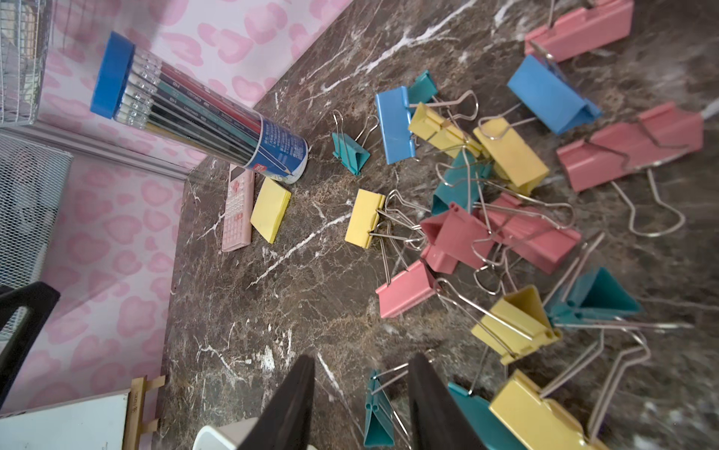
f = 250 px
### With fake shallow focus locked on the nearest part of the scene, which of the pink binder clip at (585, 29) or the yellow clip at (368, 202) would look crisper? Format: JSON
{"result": "the pink binder clip"}

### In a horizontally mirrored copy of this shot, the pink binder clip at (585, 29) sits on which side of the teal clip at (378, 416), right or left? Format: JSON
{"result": "left"}

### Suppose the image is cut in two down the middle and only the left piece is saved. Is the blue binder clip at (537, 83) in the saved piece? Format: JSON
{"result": "no"}

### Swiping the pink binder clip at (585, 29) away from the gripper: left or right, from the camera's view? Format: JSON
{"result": "right"}

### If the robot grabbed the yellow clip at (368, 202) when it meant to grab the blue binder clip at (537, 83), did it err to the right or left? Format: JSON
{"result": "left"}

